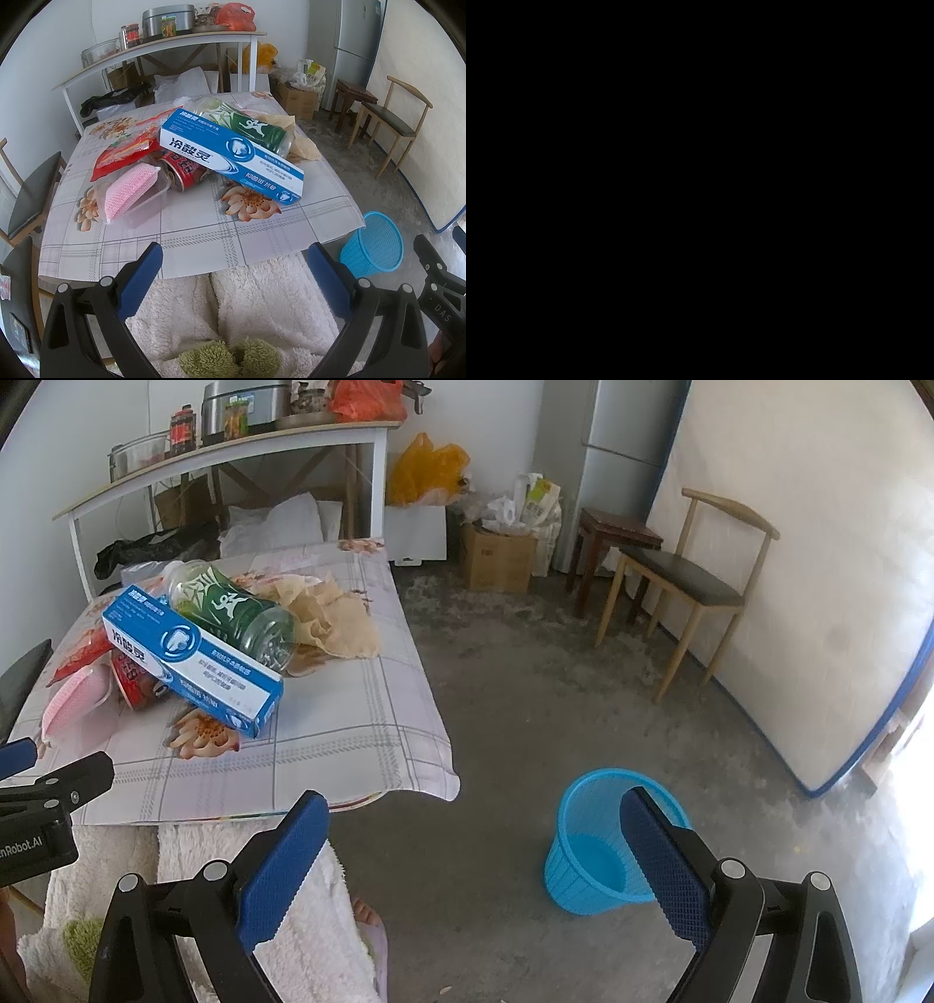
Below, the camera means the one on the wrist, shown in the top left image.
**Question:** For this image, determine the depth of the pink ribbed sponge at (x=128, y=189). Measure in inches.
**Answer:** The pink ribbed sponge at (x=128, y=189) sits about 7.0 in away.

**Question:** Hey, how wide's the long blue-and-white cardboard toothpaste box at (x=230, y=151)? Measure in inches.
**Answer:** 2.2 in wide.

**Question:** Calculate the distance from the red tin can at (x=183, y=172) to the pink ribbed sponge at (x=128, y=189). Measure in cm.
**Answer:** It comes to 7.5 cm.

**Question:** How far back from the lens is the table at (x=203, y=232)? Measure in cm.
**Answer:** It's 22.1 cm away.

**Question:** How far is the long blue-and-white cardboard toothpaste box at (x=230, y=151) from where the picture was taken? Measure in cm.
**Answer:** Looks like 20.9 cm.

